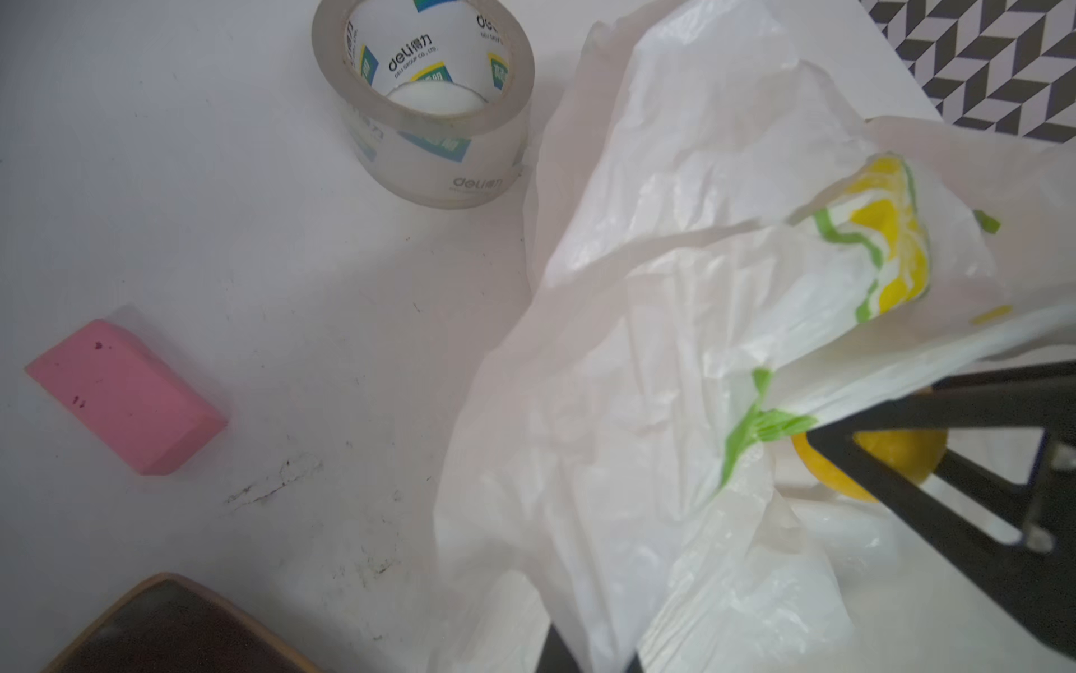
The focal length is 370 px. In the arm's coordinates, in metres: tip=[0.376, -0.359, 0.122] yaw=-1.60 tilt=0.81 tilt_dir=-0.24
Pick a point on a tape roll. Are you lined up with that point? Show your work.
Tape roll: pixel (443, 54)
Spot straight below the gripper: (528, 540)
Error right in the image ≈ -0.063 m
Error up in the image ≈ 0.251 m
Image right, in the arm's axes = (cos(yaw), sin(yaw)) = (cos(-1.60), sin(-1.60)) = (-0.029, -1.000)
Image up, in the arm's axes = (-sin(yaw), cos(yaw)) = (1.000, -0.029)
Move = error right × image right + error up × image up = -0.063 × (-0.029, -1.000) + 0.251 × (1.000, -0.029) = (0.253, 0.056) m
Target = tip + move = (0.376, -0.359) + (0.253, 0.056) = (0.629, -0.303) m
Distance to move = √(0.253² + 0.056²) = 0.259 m
Lined up (within 0.02 m)? 0.259 ≥ 0.02, so no
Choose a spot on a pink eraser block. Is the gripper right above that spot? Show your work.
Pink eraser block: pixel (136, 410)
Spot straight below the gripper: (528, 540)
Error right in the image ≈ -0.163 m
Error up in the image ≈ 0.051 m
Image right, in the arm's axes = (cos(yaw), sin(yaw)) = (cos(-1.60), sin(-1.60)) = (-0.029, -1.000)
Image up, in the arm's axes = (-sin(yaw), cos(yaw)) = (1.000, -0.029)
Move = error right × image right + error up × image up = -0.163 × (-0.029, -1.000) + 0.051 × (1.000, -0.029) = (0.056, 0.162) m
Target = tip + move = (0.376, -0.359) + (0.056, 0.162) = (0.432, -0.197) m
Distance to move = √(0.056² + 0.162²) = 0.171 m
Lined up (within 0.02 m)? 0.171 ≥ 0.02, so no
